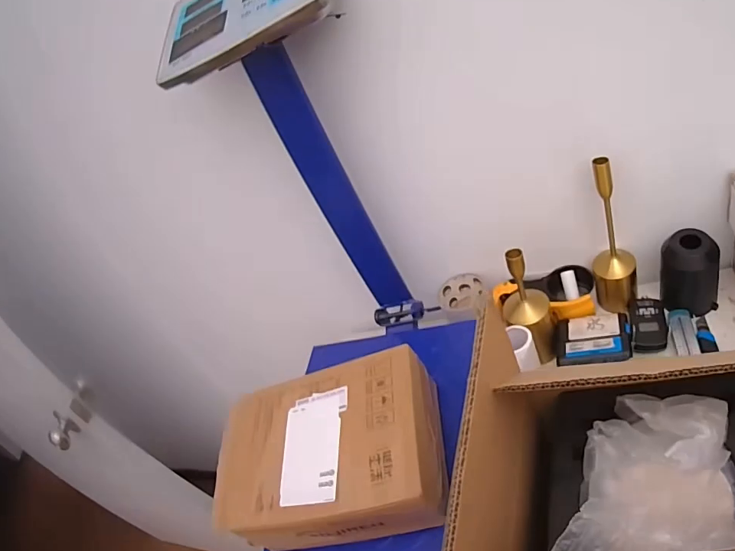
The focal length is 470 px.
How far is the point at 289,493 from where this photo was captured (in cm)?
48.0

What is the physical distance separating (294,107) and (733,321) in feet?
2.30

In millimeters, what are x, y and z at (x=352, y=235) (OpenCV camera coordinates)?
(-23, -58, 687)

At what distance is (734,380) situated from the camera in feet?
1.12

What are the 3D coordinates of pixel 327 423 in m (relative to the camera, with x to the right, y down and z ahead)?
(-0.052, 0.170, 0.531)

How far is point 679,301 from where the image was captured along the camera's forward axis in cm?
59.0

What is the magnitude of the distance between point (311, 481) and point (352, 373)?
0.14m

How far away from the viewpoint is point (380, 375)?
1.794 feet

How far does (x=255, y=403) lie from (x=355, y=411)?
171 mm

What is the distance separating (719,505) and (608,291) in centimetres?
43.5

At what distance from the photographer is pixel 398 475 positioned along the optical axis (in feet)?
1.45

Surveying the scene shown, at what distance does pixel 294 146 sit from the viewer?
1.947 feet

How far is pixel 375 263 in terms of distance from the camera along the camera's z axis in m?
0.72

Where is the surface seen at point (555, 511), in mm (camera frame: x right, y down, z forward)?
(161, 221, 370)

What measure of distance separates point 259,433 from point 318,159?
0.36 m

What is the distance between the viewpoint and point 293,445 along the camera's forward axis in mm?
532

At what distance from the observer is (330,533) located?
0.47 m
